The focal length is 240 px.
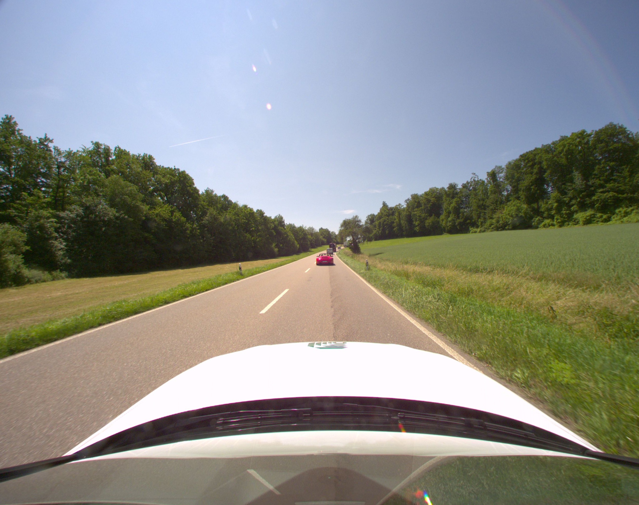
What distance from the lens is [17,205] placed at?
31225 mm

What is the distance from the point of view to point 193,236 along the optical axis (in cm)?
5837

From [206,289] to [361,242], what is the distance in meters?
56.3

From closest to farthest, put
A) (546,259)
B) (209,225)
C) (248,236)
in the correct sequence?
(546,259), (209,225), (248,236)

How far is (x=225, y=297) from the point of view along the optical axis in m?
8.56

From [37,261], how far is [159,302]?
127 ft

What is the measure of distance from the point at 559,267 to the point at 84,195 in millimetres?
59090

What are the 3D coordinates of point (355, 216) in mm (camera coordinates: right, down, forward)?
(8659, -9587, 66364)

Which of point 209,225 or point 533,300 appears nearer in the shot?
point 533,300

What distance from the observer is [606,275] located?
969 cm

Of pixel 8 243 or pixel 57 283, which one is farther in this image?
pixel 57 283

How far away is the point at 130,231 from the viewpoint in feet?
143

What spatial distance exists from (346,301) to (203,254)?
59392 mm

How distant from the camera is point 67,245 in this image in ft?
118

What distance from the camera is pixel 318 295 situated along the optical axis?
843cm

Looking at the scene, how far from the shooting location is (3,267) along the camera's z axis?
2253 centimetres

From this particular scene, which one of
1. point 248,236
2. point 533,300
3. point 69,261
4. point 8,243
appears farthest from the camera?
point 248,236

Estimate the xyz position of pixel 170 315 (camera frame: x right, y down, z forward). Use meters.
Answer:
(-4.02, 1.67, 6.27)

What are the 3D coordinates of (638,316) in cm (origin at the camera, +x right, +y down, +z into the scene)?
(505, 103, 384)

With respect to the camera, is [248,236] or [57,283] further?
[248,236]

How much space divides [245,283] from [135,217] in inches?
1746

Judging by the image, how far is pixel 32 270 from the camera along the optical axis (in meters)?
28.2

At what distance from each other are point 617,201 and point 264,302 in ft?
380
